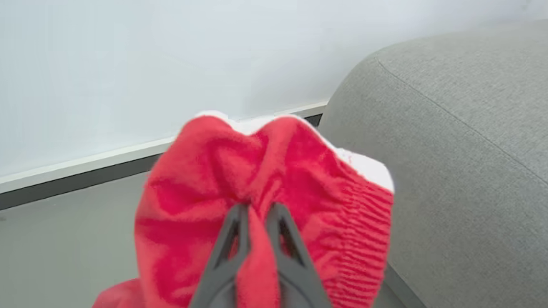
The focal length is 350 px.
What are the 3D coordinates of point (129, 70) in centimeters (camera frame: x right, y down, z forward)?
(-23.6, -13.7, 57.1)

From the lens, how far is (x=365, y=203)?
11.4cm

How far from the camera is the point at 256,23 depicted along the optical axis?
0.648m

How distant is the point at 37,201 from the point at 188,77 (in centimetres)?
36.2

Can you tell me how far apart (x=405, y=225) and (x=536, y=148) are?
16.7 centimetres

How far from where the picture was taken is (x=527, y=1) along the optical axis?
3.540ft

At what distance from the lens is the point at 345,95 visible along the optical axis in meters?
0.534

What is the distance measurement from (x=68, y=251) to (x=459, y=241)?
574 millimetres

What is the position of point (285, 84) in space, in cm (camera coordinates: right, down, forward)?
(2.3, -15.0, 77.9)

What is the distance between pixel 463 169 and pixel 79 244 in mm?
578

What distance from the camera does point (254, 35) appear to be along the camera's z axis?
2.165 ft

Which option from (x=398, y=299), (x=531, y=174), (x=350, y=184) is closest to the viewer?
(x=350, y=184)

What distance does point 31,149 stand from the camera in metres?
0.558

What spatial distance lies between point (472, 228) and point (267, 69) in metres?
0.481

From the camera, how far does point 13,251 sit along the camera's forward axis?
0.526m

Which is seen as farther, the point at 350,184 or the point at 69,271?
the point at 69,271

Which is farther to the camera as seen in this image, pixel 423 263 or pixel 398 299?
pixel 398 299

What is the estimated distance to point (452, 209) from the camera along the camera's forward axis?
1.333ft

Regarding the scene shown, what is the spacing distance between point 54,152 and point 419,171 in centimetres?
57.9

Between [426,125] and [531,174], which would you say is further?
[426,125]

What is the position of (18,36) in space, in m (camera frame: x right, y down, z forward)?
(-0.344, -0.160, 0.456)

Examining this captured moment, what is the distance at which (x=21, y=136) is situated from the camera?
53.6cm

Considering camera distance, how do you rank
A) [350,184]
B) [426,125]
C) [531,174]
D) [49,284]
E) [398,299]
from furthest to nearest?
[398,299]
[49,284]
[426,125]
[531,174]
[350,184]
